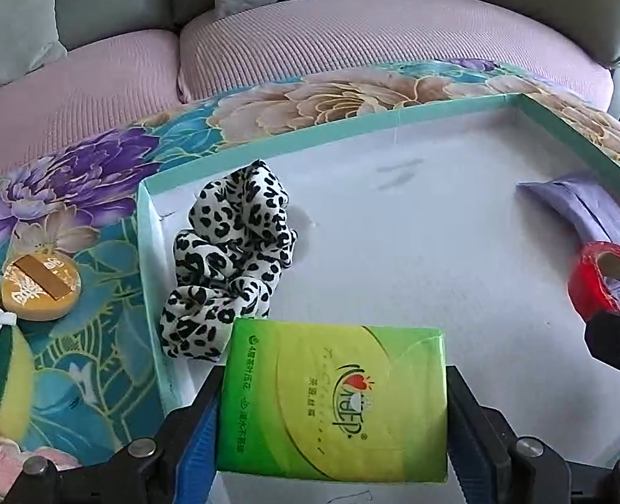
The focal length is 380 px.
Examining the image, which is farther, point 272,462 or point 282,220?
point 282,220

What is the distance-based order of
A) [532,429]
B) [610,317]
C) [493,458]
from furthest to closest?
1. [532,429]
2. [610,317]
3. [493,458]

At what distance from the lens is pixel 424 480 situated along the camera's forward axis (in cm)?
8.4

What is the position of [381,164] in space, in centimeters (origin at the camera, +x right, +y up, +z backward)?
(4.5, 5.7, -24.0)

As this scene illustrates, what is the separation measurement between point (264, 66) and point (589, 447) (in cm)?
46.3

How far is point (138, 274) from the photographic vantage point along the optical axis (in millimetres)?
198

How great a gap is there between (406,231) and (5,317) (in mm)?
215

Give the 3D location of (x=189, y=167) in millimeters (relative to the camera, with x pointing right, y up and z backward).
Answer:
(-70, 49, -210)

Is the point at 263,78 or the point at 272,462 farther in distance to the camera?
the point at 263,78

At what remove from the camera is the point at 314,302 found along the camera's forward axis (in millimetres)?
177

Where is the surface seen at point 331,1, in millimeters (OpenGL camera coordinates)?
(32, 451, -579)

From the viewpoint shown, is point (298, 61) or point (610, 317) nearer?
point (610, 317)

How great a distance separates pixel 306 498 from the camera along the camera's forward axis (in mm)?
121

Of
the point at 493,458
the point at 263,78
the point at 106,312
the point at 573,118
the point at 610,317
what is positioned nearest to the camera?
the point at 493,458

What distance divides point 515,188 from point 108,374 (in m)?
0.26

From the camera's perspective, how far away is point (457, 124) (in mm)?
255

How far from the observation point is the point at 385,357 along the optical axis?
101 millimetres

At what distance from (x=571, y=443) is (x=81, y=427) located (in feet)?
0.72

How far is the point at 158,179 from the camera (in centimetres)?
20.6

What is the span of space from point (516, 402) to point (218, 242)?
144 millimetres

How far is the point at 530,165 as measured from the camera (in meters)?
0.24

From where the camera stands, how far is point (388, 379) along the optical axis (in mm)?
98

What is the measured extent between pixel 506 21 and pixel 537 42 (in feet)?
0.26
